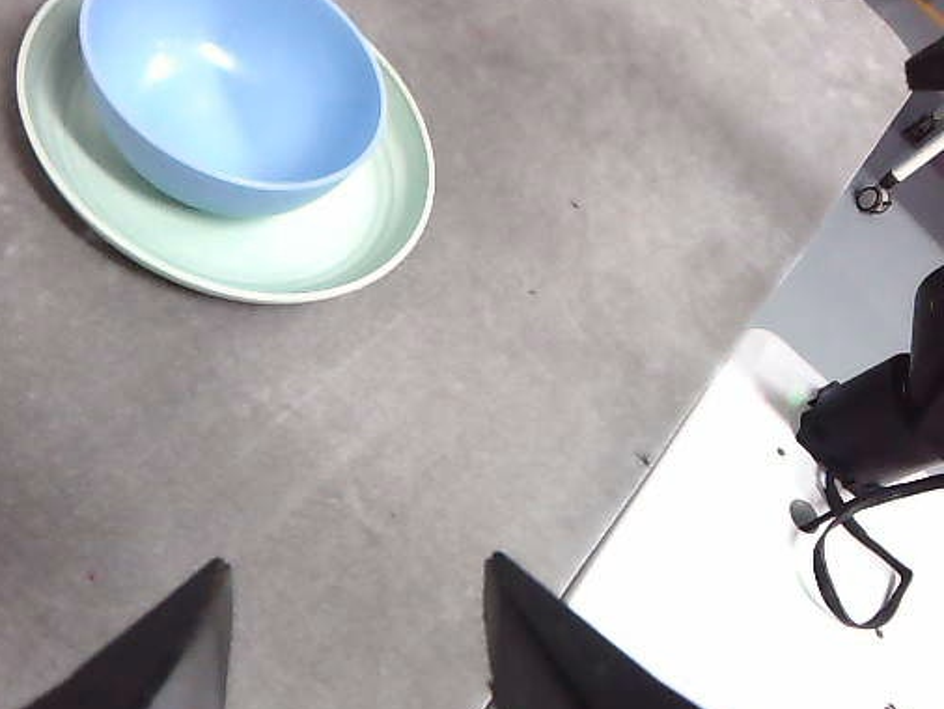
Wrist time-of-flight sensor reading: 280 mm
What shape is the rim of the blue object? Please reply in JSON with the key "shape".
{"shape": "round"}
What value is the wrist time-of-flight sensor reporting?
It reads 280 mm.
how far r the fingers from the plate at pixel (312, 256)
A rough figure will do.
30 centimetres away.
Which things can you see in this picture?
I can see a blue bowl, a pale green plate, a grey tabletop, dark gripper fingers, a white surface, and some black equipment with a cable.
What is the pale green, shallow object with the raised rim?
It is a plate.
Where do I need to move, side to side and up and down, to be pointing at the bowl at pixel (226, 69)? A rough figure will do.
Move 7 centimetres to the left and 7 centimetres up to align with the bowl at pixel (226, 69).
